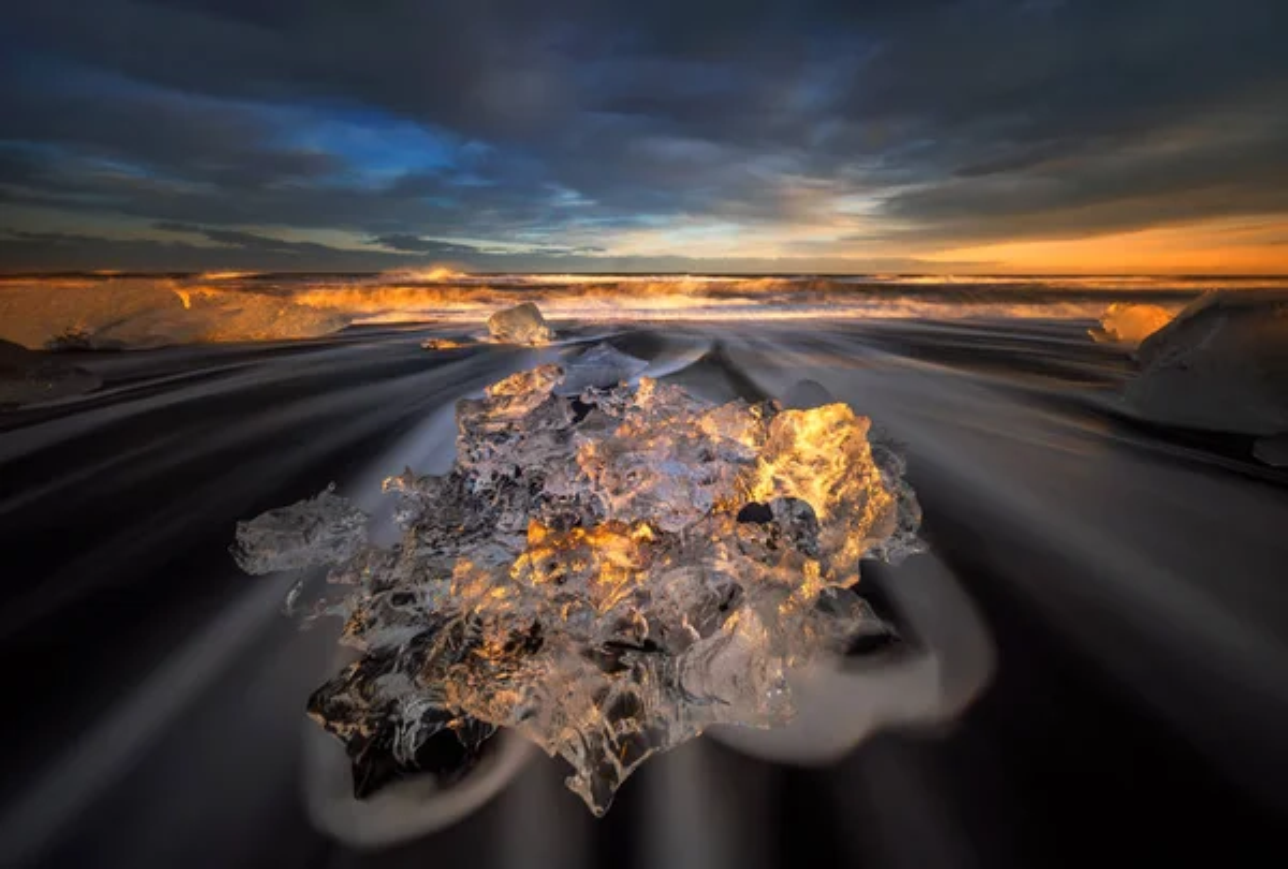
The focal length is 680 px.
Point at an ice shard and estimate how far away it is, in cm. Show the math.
Position in the image: (597, 576)
Edge pixels: (346, 640), (913, 498)
Apparent size = sqrt((913 - 346)^2 + (640 - 498)^2) = 585 px
Actual size ≈ 62.1 cm
Depth = focal length * actual size / apparent size = 680 * 62.1 / 585 = 72.2 cm
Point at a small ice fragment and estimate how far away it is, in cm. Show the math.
Position in the image: (301, 535)
Edge pixels: (232, 552), (366, 520)
Apparent size = sqrt((366 - 232)^2 + (552 - 520)^2) = 138 px
Actual size ≈ 19.2 cm
Depth = focal length * actual size / apparent size = 680 * 19.2 / 138 = 94.6 cm
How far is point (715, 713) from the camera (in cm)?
64.4
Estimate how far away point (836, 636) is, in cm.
74.5
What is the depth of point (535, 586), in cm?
67.4
